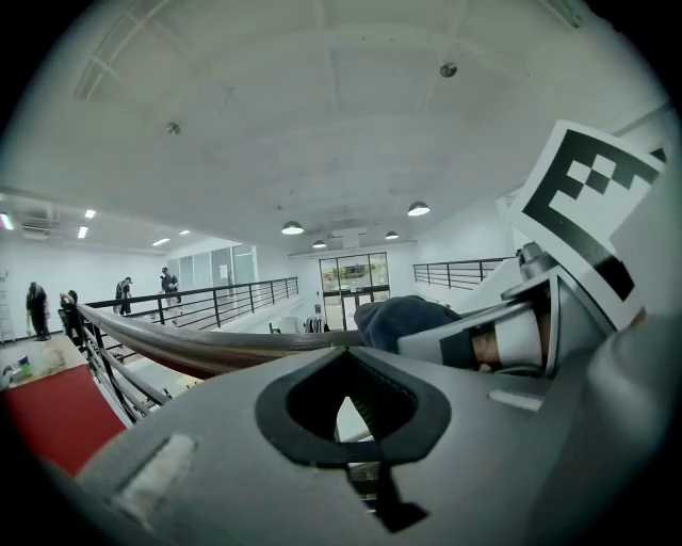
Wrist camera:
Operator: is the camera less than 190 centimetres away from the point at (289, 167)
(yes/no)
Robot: no
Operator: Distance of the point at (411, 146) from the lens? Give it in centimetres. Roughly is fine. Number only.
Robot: 283
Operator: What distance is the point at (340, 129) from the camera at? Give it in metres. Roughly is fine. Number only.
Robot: 2.40
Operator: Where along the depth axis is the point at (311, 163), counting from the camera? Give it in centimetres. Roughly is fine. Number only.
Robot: 322
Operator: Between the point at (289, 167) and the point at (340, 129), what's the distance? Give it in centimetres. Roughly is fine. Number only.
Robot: 145
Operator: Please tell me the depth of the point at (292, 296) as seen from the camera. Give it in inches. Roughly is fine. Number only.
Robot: 278
